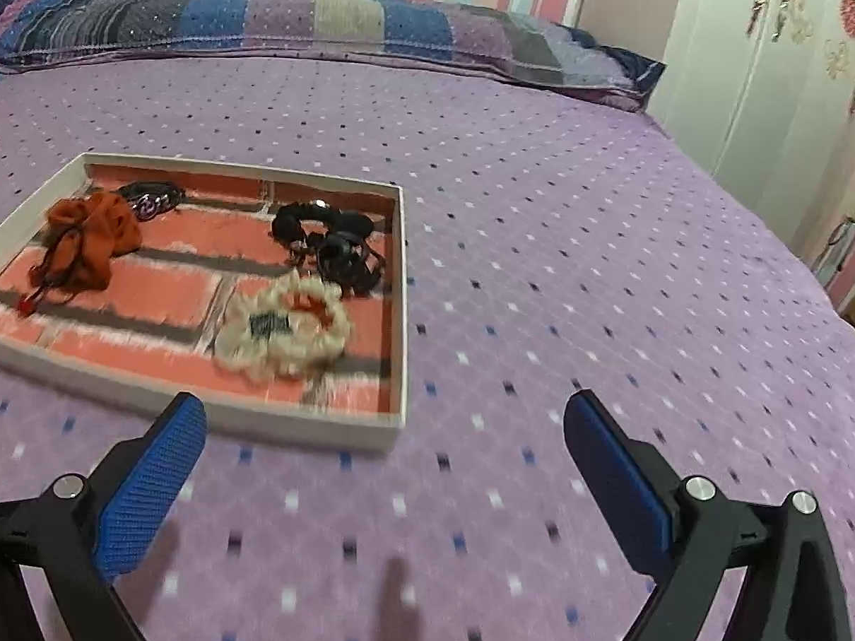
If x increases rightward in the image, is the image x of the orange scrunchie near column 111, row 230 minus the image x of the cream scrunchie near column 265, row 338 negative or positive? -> Negative
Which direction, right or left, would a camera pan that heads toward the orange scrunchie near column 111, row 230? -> Left
